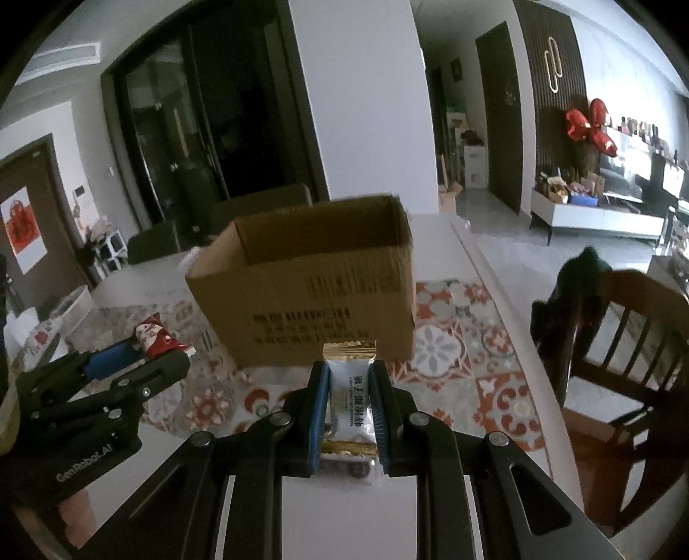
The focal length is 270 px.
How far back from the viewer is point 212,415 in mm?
270

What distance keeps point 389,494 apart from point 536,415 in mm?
164

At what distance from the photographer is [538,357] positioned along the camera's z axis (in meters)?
0.25

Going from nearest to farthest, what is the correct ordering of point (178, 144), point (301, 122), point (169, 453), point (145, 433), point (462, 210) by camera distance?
point (169, 453) → point (145, 433) → point (301, 122) → point (178, 144) → point (462, 210)

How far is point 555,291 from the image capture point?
1.185ft

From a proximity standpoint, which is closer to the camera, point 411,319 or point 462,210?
point 411,319

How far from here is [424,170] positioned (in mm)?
1231

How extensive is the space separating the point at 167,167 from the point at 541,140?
2955 millimetres

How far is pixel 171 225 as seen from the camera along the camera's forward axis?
775 mm

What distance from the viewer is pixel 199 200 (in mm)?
1547

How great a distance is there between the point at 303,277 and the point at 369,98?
1248mm

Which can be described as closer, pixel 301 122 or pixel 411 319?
pixel 411 319

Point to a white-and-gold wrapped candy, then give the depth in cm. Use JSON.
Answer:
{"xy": [349, 398], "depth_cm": 10.5}

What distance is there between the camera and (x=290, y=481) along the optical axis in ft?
0.66

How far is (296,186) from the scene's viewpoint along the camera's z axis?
2.314 feet

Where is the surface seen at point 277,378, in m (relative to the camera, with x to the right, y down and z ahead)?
(-0.087, 0.100, 0.306)

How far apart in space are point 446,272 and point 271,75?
5.068 feet

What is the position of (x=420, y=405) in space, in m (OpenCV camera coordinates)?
(0.073, 0.110, 0.247)

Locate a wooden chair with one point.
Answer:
(625, 343)
